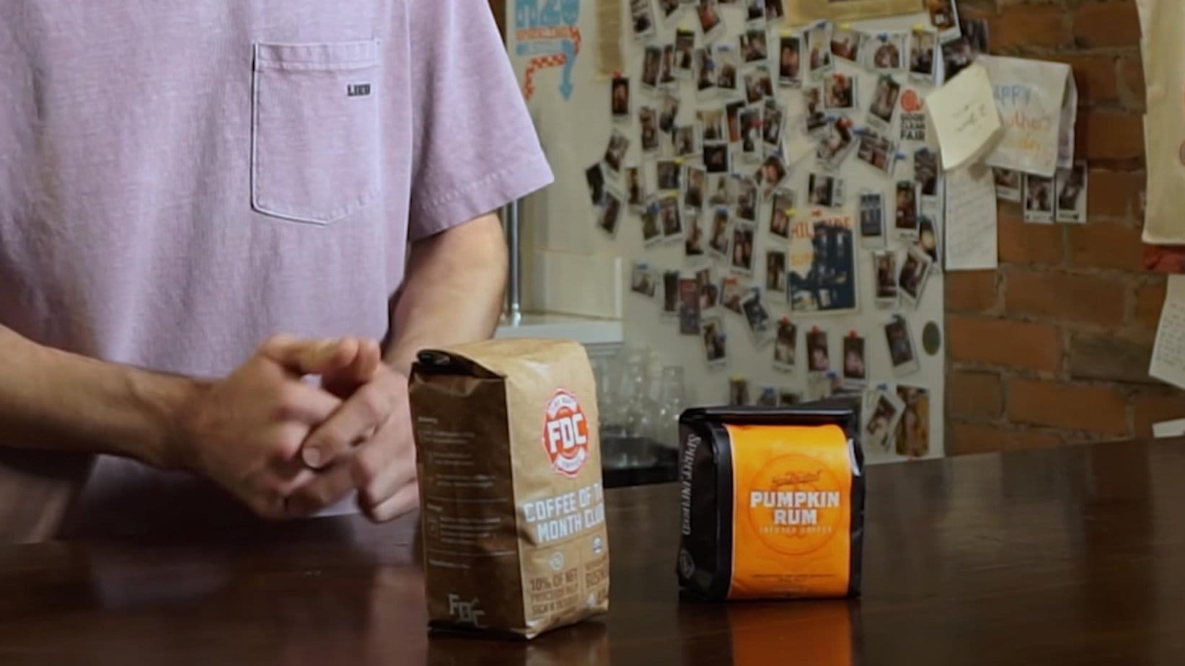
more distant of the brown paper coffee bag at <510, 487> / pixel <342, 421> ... Pixel <342, 421>.
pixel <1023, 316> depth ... 13.5 feet.
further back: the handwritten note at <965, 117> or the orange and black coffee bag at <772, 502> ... The handwritten note.
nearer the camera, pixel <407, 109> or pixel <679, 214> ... Pixel <407, 109>.
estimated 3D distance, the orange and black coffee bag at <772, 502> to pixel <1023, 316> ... 7.4 feet.
